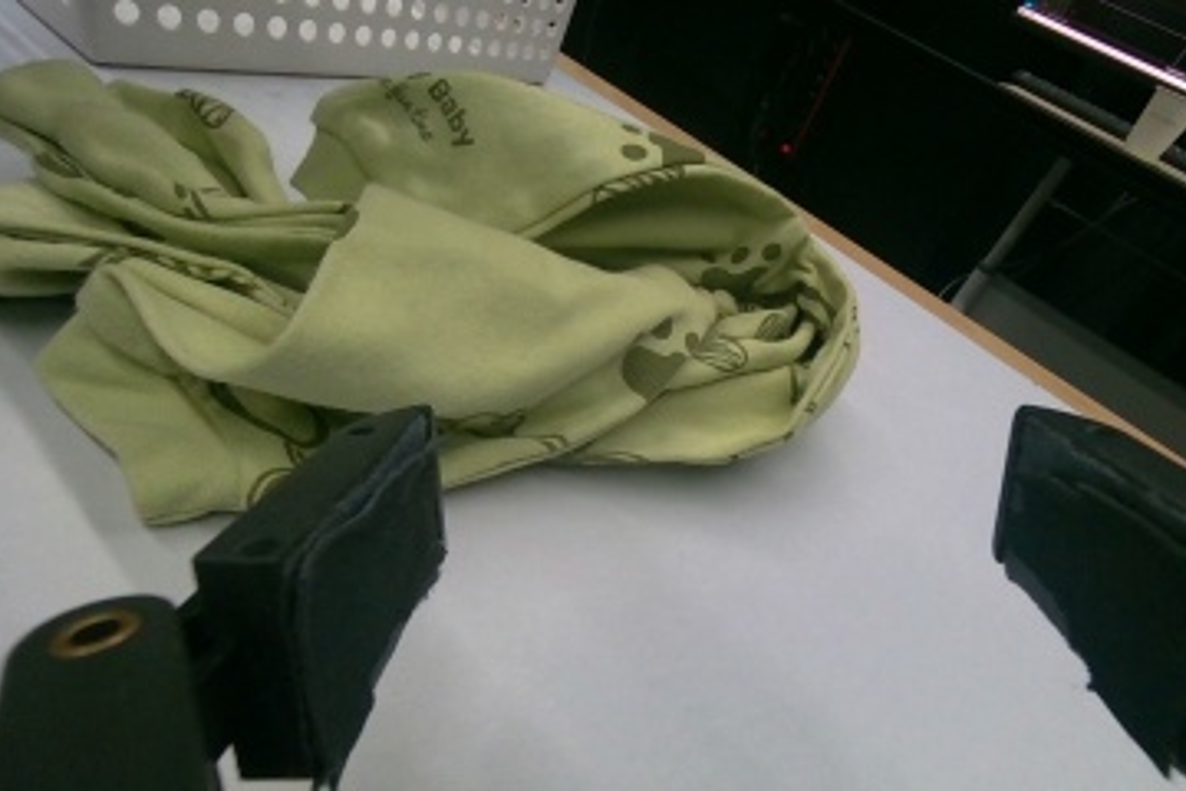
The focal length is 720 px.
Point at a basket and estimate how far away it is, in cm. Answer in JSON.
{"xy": [284, 37], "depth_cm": 33.0}
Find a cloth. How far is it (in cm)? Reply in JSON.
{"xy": [532, 271], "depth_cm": 17.8}
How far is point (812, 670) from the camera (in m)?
0.19
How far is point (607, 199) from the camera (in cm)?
21.0
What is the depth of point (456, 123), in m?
0.21
